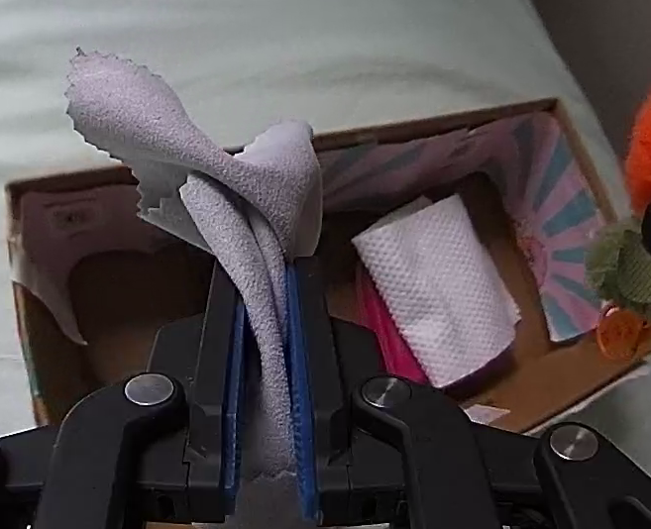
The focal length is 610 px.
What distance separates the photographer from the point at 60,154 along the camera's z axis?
1.091 ft

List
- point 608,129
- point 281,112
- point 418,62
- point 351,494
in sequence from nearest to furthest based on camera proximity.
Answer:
point 351,494, point 281,112, point 418,62, point 608,129

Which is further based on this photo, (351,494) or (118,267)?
(118,267)

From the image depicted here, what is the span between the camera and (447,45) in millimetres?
452

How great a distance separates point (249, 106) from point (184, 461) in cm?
33.2

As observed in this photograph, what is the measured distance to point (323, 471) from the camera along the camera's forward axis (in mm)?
75

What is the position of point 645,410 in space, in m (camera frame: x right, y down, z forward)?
(0.241, 0.122, 0.410)

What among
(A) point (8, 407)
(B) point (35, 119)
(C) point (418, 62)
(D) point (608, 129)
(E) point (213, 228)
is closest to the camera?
(E) point (213, 228)

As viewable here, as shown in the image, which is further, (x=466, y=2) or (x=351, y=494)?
(x=466, y=2)

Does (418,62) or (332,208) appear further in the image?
(418,62)

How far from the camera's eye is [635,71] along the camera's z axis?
1.842 ft

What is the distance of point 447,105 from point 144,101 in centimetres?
34.7

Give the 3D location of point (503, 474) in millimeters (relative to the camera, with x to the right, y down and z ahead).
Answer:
(23, 28, 75)

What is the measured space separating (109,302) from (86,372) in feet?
0.13

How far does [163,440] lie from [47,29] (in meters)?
0.36

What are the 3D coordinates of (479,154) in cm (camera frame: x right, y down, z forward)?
(9.5, -6.5, 36.3)

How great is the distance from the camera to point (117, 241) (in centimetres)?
30.4

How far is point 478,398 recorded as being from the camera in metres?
0.34

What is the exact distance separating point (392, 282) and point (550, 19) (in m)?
0.49

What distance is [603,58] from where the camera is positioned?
23.23 inches

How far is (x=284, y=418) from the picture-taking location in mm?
104

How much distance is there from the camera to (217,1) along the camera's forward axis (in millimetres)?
397

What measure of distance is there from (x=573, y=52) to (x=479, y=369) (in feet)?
1.47
